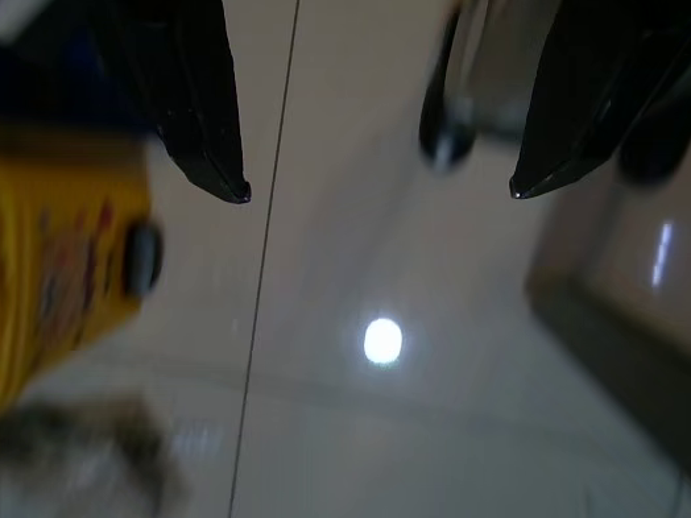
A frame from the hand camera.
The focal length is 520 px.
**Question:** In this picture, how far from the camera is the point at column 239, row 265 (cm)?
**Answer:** approximately 71.0 centimetres

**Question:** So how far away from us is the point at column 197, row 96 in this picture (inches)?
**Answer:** approximately 3.0 inches

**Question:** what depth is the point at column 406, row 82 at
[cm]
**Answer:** approximately 65.0 centimetres

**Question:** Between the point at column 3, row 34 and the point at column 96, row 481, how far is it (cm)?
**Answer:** approximately 56.0 centimetres

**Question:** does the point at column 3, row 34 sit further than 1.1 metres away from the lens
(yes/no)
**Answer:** no

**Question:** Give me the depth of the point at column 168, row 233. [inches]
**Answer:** approximately 28.1 inches

